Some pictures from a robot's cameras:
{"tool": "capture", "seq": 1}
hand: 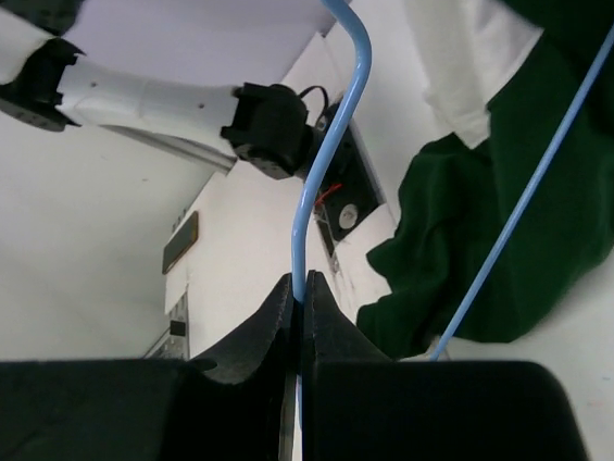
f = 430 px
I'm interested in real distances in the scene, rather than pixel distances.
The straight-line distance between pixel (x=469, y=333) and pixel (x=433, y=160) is 5.6 in.
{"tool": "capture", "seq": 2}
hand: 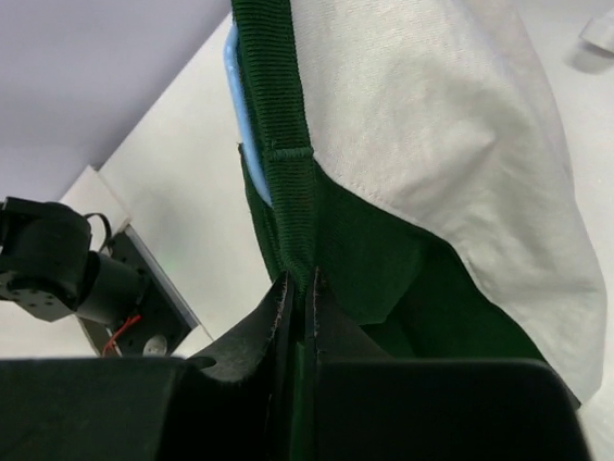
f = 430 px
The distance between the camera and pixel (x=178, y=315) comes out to 16.4 in.
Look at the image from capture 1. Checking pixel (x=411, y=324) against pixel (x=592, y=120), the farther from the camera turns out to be pixel (x=411, y=324).
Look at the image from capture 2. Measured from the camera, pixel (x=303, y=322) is 3.9 in away.
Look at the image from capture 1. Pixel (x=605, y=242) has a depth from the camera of 9.8 in.
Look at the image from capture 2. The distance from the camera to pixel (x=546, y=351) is 9.4 in.
